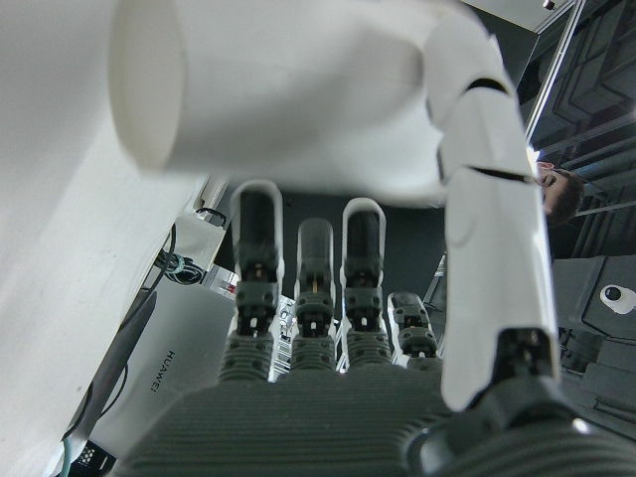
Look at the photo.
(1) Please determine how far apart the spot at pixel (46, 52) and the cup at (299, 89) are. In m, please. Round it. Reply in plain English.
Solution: approx 0.09 m
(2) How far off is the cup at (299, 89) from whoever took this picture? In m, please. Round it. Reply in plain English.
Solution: It's 0.15 m away.
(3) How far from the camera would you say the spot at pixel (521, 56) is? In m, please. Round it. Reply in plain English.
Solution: 0.70 m or so.
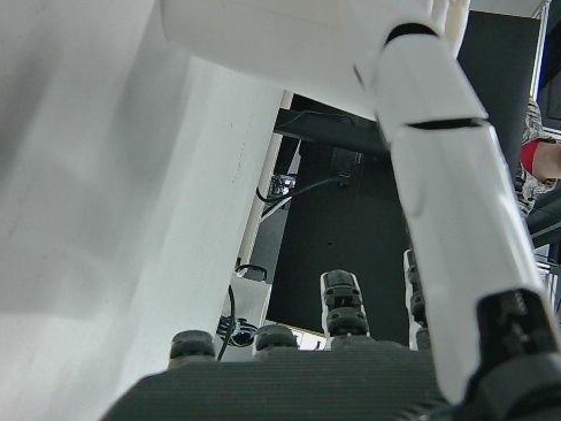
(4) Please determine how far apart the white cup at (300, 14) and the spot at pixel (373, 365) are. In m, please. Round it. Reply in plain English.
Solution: approx 0.15 m
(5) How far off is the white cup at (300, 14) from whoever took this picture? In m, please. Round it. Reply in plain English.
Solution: It's 0.21 m away.
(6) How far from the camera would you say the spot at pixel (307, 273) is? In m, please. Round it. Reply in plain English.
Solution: 0.76 m or so.
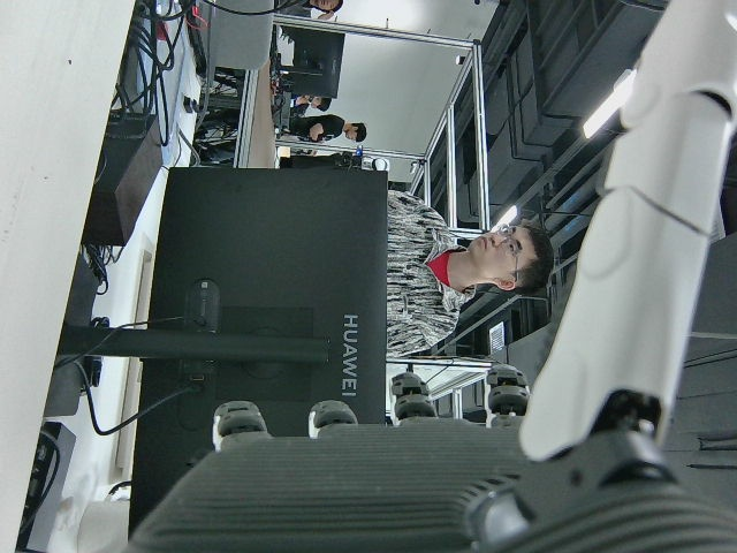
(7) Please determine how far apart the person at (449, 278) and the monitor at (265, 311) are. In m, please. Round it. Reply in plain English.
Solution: approx 1.16 m
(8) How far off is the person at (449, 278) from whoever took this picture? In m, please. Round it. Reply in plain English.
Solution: It's 1.79 m away.
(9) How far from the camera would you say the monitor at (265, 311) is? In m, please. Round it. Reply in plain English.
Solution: 0.70 m or so.
